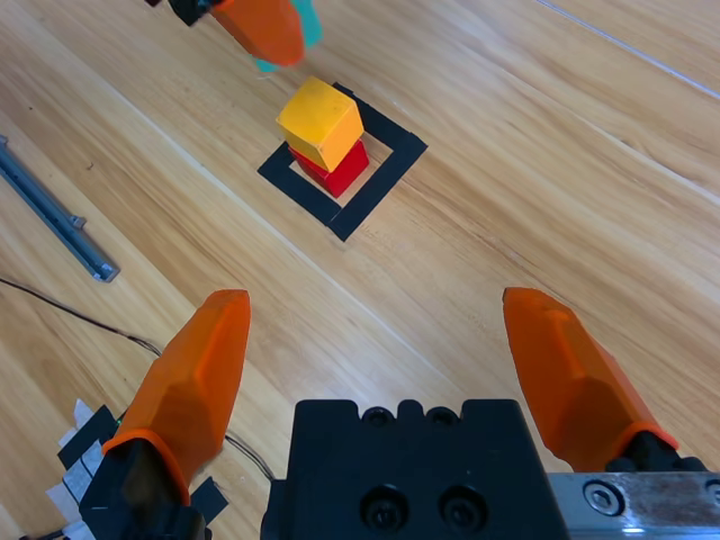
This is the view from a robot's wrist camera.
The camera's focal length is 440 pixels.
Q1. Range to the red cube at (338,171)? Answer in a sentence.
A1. The red cube at (338,171) sits about 0.323 m away.

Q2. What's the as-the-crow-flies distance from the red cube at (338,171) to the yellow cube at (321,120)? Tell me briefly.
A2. Estimated: 0.047 m.

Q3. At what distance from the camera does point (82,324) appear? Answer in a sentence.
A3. That's 0.376 m.

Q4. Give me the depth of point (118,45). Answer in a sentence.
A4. That's 0.431 m.

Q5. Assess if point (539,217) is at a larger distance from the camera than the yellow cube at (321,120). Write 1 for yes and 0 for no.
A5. 1

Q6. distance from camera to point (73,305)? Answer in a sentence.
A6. It's 0.381 m away.

